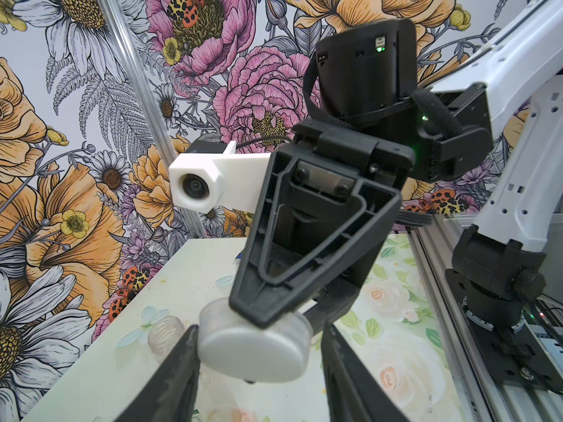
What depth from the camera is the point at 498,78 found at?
21.7 cm

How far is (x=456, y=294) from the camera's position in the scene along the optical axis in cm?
45.1

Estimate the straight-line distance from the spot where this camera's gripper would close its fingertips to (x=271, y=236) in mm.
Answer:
38

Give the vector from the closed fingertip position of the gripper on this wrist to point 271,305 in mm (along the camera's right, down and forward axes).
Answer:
(4, -19, -19)

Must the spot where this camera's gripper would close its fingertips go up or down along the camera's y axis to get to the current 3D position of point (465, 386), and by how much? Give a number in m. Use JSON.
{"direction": "down", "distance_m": 0.172}

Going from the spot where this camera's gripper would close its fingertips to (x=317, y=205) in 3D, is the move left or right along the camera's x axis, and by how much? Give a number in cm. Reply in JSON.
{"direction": "right", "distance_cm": 2.4}

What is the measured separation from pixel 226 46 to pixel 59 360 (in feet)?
2.569

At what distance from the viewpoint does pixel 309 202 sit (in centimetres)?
11.5

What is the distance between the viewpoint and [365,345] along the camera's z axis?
1.356 ft

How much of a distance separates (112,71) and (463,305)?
0.948m

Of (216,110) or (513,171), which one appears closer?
(513,171)

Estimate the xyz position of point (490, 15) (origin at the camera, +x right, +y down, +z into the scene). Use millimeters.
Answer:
(399, -353, 476)

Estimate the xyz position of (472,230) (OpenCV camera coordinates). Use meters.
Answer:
(0.269, 0.025, 0.360)

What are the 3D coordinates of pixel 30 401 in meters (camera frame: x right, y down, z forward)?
(-0.484, 0.344, 0.429)

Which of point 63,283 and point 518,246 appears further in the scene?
point 63,283

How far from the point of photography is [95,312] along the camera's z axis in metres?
0.550

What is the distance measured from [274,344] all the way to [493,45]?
346 millimetres

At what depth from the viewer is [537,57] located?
0.236 meters

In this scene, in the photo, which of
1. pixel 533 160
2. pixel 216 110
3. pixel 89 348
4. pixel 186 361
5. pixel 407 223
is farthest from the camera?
pixel 216 110

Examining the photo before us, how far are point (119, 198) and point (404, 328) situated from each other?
71.9 cm

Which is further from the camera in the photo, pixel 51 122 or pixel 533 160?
pixel 51 122

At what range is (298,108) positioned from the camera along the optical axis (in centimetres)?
62.9

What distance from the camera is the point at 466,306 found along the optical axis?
0.418 metres

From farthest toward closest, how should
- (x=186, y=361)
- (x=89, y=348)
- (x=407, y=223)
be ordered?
1. (x=89, y=348)
2. (x=407, y=223)
3. (x=186, y=361)

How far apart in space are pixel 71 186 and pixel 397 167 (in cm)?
66.7

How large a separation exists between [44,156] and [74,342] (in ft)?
1.278

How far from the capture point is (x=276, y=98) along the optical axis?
0.631m
